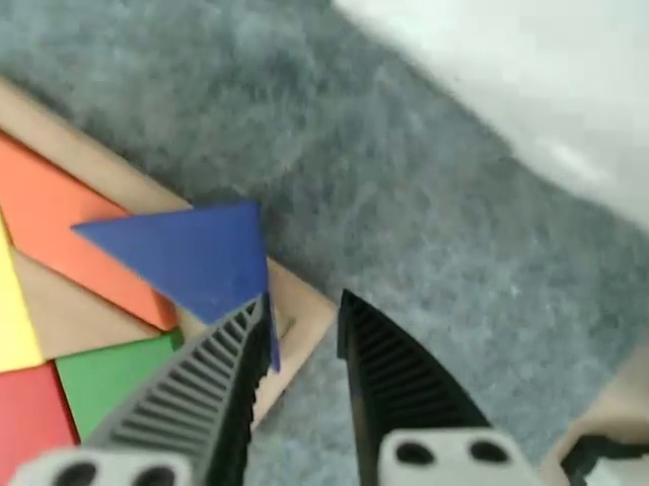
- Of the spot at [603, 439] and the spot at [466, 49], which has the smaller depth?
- The spot at [466, 49].
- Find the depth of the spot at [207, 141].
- 13.2 cm.
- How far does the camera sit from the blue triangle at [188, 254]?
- 13.0 cm.
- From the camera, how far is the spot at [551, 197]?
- 13.2 cm.
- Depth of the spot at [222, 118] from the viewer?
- 13.1 cm.
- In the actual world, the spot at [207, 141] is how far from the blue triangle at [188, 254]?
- 3.3 cm.
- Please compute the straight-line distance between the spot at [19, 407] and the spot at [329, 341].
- 9.7 cm.
